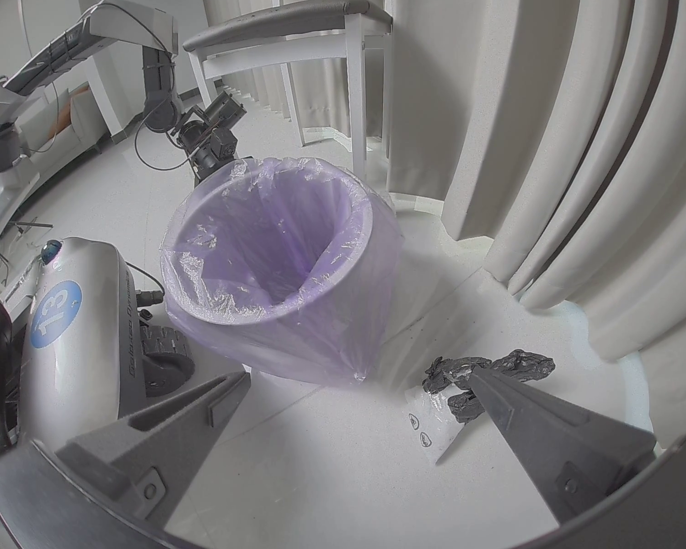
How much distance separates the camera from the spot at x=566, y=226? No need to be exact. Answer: 24 cm.
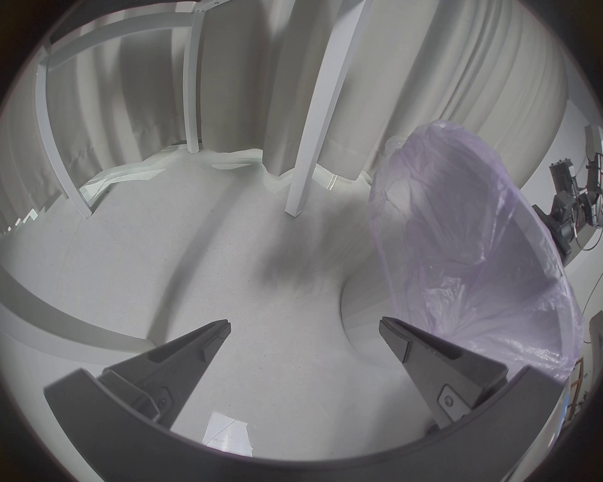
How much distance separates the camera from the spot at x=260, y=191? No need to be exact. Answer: 35 cm.
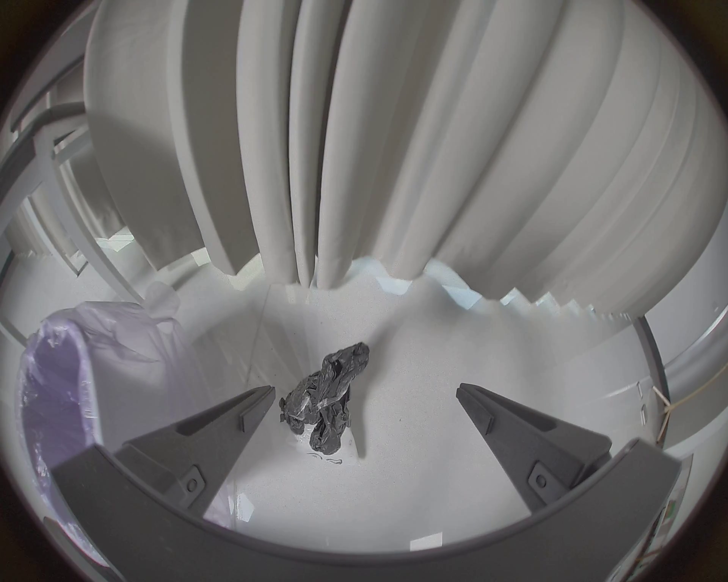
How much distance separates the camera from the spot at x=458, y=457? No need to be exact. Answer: 26 cm.
